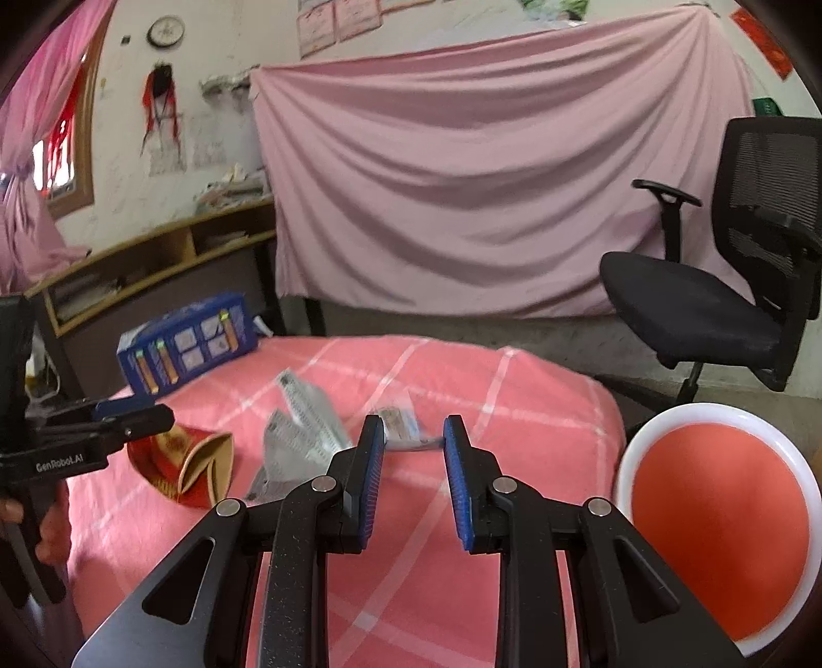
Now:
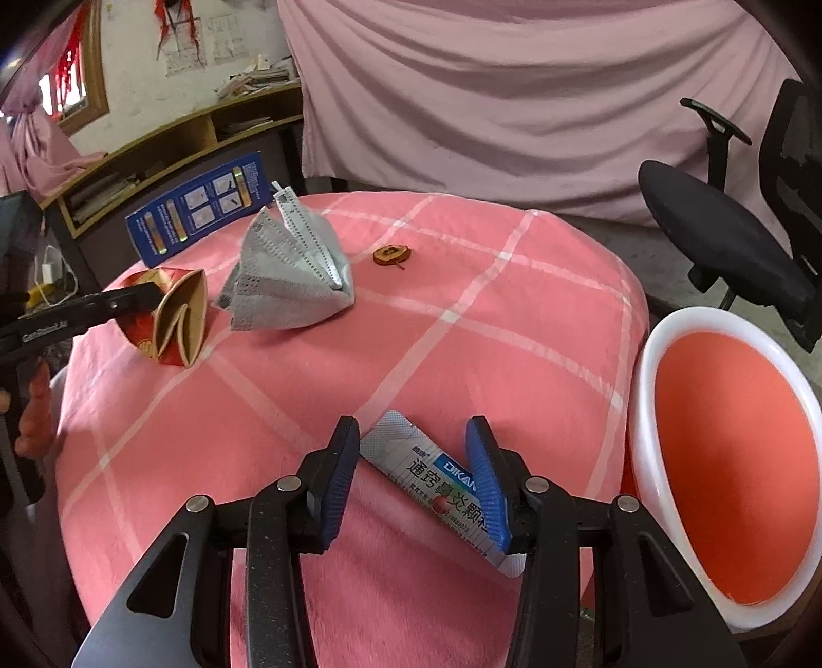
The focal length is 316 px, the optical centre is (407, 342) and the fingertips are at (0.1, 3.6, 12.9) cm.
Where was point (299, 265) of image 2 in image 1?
[310, 454]
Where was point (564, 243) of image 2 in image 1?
[540, 382]
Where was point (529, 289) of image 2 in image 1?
[512, 440]
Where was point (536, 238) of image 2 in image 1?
[514, 383]
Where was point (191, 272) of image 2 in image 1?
[214, 434]
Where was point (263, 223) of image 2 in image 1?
[277, 422]
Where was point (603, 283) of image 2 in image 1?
[578, 419]
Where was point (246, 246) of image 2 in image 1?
[267, 445]
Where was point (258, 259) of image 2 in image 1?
[279, 458]
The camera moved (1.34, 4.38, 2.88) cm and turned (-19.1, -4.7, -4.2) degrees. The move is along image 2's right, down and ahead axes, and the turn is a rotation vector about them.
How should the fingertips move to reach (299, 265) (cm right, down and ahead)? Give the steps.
Same point in image 1: (310, 454)
Lens distortion: too large to triangulate
Depth ≈ 15.7 cm
Right of the camera ≈ -5.7 cm
Down from the camera ≈ -4.1 cm
Offset = (right, down, depth) - fingertips = (-5.7, -4.1, 15.7) - (0.1, 3.6, 12.9) = (-5.8, -7.7, 2.8) cm
Between the fingers? no
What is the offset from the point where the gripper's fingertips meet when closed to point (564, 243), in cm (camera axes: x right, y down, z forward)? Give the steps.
Same point in image 1: (540, 382)
Lens distortion: too large to triangulate
Depth ≈ 24.7 cm
Right of the camera ≈ 14.0 cm
Down from the camera ≈ -8.9 cm
Offset = (right, down, depth) - fingertips = (14.0, -8.9, 24.7) - (0.1, 3.6, 12.9) = (13.9, -12.5, 11.8) cm
Between the fingers? no
